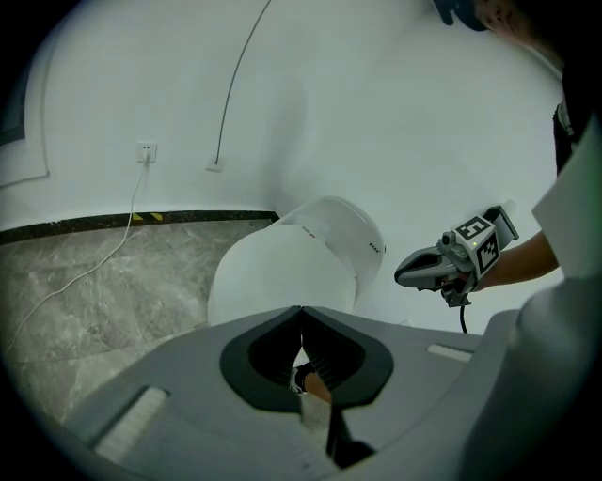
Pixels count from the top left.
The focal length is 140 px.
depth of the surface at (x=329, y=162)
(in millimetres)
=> approximately 839 mm
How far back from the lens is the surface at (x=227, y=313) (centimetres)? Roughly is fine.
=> approximately 23 cm
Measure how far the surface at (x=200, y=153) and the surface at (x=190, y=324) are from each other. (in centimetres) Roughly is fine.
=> approximately 78 cm
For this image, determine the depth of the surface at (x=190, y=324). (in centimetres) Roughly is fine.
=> approximately 44 cm
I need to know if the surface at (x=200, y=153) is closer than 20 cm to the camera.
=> no
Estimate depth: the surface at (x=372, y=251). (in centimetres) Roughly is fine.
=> approximately 52 cm
